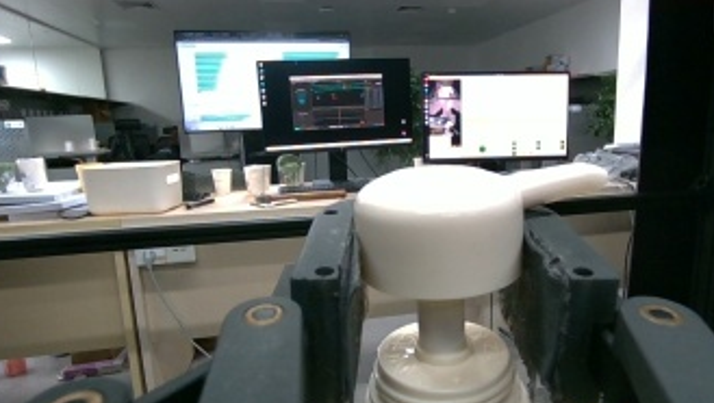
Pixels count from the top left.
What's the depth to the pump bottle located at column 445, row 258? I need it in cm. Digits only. 8.2
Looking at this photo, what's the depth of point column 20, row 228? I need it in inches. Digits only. 55.1
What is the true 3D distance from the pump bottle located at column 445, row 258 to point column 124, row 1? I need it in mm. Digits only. 5814
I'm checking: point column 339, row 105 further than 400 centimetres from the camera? no
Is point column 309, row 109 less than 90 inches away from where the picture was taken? yes
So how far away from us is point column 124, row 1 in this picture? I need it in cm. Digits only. 498.2
